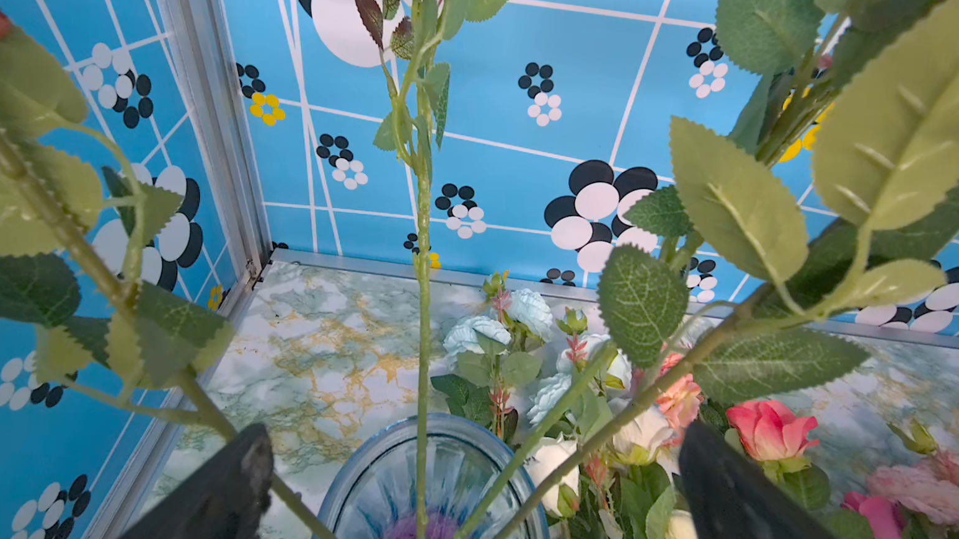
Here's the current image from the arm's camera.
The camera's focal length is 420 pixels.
How far forward, along the gripper's axis, is the vase from the tips of the jaws?
1. 25cm 2. 5cm 3. 12cm
2. 5cm
does the gripper need to shift left to line up with the vase
1. No 2. Yes
2. Yes
need the TCP aimed at the vase, camera frame up or down?
1. up 2. down
2. down
